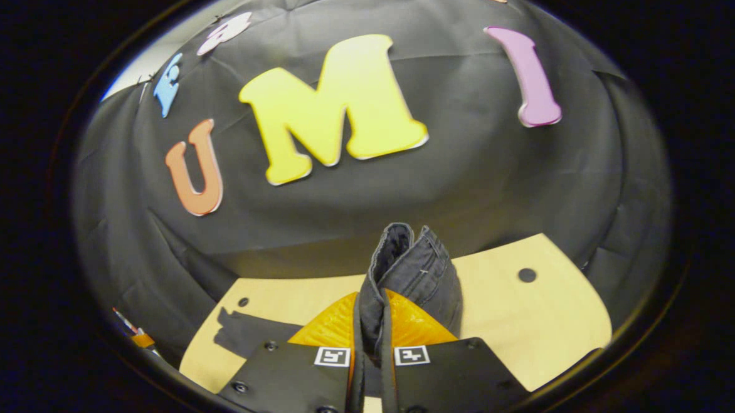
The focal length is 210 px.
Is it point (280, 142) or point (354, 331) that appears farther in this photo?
point (280, 142)

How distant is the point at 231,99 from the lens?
0.372 m

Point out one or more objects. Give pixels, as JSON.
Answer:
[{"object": "table", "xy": [531, 317]}, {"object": "bunched waist fabric", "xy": [409, 261]}]

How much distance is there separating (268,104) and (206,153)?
0.271m

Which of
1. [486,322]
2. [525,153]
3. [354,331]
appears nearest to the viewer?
[354,331]

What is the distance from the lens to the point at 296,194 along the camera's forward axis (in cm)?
45.2

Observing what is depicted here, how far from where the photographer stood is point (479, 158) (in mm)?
361

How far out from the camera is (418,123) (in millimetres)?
353

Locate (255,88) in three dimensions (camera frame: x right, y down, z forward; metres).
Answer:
(-0.274, -0.328, 0.356)

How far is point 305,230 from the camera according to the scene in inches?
19.33

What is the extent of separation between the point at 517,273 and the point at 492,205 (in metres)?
0.209

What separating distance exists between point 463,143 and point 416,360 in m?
0.404

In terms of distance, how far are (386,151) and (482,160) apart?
205 millimetres

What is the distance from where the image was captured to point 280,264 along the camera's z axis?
1.865 feet

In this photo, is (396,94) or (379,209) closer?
(396,94)

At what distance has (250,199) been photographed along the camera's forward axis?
47.5 cm

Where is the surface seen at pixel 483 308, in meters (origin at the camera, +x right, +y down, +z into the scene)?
(0.249, 0.248, 0.328)

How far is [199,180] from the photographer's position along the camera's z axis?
469 millimetres
